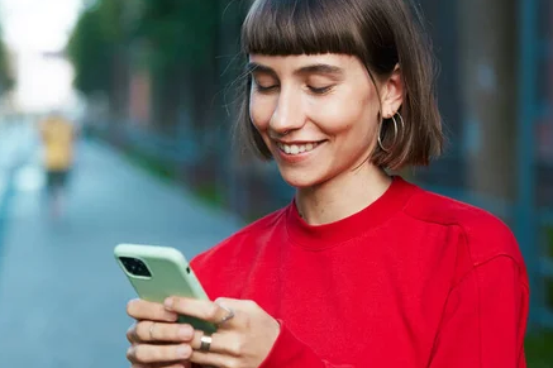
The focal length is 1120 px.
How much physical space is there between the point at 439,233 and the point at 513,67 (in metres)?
7.59

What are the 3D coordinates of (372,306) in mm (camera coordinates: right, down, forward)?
(159, 203, 1840)

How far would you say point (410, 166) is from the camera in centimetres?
211

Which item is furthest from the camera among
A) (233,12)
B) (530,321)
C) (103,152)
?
(103,152)

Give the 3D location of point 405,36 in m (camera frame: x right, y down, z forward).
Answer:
(0.22, -0.25, 1.92)

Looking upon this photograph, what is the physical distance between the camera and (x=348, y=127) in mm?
1912

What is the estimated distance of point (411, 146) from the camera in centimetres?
202

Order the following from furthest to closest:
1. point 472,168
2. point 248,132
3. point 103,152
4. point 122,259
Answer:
point 103,152
point 472,168
point 248,132
point 122,259

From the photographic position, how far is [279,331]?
1.63 m

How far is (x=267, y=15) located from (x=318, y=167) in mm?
275

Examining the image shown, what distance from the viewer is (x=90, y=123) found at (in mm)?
77540

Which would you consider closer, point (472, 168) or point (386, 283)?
point (386, 283)

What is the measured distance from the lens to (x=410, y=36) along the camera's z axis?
6.35 ft

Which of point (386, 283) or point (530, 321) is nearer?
point (386, 283)

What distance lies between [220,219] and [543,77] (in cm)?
809

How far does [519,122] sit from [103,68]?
196 ft

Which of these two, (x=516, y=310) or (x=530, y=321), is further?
(x=530, y=321)

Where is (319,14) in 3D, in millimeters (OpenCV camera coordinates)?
(71, -279, 1844)

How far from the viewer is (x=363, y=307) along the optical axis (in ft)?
6.06

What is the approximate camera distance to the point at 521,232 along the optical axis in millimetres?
8114

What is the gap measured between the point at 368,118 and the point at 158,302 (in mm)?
526

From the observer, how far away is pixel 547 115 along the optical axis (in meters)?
21.1

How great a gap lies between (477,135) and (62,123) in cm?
830
